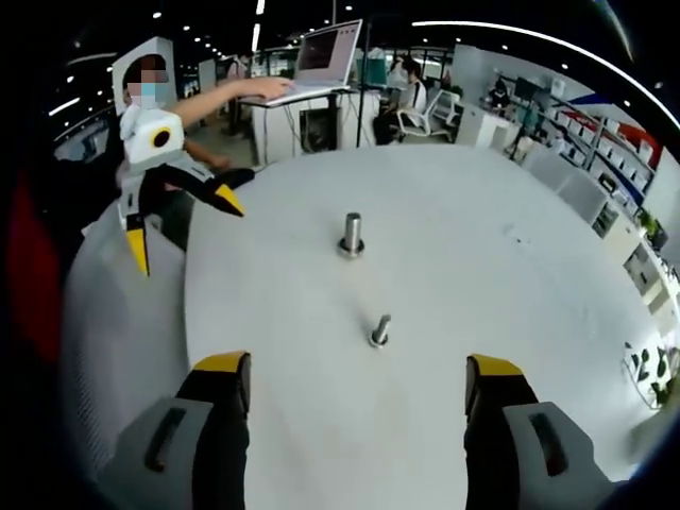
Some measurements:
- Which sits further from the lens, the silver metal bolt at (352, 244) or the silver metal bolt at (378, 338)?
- the silver metal bolt at (352, 244)
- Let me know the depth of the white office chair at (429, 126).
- 2.075 m
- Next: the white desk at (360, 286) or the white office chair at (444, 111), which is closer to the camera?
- the white desk
